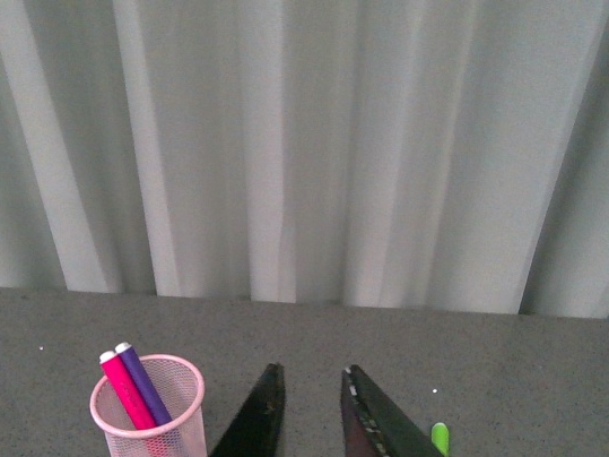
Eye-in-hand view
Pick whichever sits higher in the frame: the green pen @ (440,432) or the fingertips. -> In the frame, the fingertips appear higher than the green pen @ (440,432).
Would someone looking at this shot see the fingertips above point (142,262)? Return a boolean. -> False.
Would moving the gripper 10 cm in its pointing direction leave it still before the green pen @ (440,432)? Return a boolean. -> True
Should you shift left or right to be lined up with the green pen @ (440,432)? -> With respect to the fingers, the green pen @ (440,432) is located on the right.
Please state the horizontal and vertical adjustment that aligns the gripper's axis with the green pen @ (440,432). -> In the gripper's frame, pointing the fingers straight at the green pen @ (440,432) calls for a shift of 15.6 cm to the right and 26.9 cm down.
